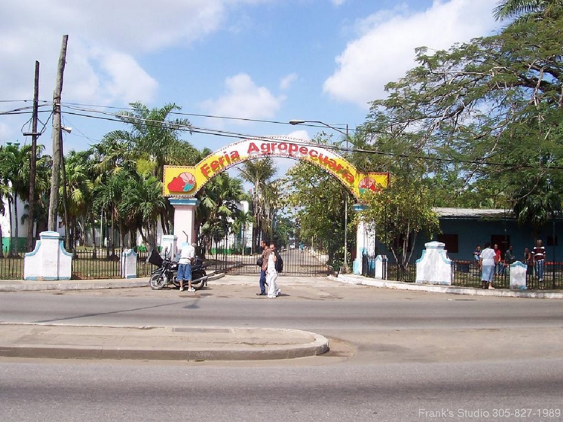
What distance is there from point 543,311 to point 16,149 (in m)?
33.3

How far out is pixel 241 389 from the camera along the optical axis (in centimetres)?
659

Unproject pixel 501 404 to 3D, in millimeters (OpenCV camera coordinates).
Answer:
(2428, 2136, 6215)

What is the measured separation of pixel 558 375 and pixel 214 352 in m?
4.78

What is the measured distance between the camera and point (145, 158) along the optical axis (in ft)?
100

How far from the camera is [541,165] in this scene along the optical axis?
19906mm

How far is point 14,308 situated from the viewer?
13.2 m

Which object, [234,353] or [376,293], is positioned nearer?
[234,353]

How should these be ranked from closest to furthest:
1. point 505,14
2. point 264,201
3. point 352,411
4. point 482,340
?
point 352,411
point 482,340
point 505,14
point 264,201

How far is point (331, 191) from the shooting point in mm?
30266

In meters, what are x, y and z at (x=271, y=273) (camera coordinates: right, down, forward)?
(-0.32, 1.95, 17.42)

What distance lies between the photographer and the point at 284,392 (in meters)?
6.50

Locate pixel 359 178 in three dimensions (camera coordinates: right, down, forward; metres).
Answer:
(3.61, -1.52, 26.11)

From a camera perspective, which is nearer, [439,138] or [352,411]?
[352,411]

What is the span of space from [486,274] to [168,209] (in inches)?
703

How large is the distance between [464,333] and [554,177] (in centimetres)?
1107

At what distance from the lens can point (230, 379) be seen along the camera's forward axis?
23.1ft

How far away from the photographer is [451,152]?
19.5 metres

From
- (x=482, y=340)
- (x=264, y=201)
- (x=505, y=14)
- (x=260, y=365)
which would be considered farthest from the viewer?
(x=264, y=201)

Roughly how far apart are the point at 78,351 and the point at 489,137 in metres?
16.2

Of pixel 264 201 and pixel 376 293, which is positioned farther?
pixel 264 201

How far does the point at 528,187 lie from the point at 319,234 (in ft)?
39.6

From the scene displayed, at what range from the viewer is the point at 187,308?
14188 millimetres
